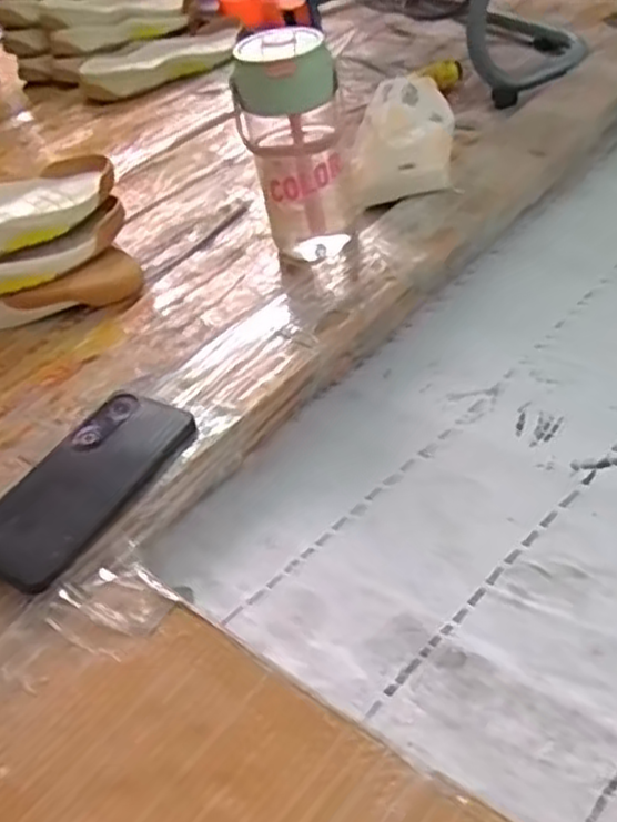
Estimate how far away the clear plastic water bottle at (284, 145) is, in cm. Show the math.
Opposite edges: (272, 28), (316, 260)
Real size: about 21.0 cm
Size in the image = sqrt((316 - 272)^2 + (260 - 28)^2) = 236 px
Focal length: about 800 px
Depth = focal length * real size / size in the image = 800 * 21.0 / 236 = 71.2 cm
